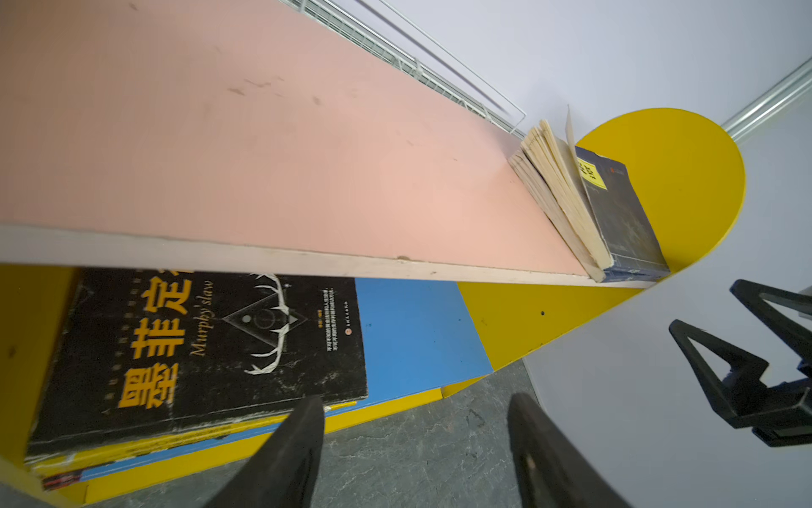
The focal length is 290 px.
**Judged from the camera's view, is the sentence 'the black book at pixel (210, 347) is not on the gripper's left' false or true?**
false

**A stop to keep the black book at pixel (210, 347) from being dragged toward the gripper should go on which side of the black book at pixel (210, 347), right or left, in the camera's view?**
right

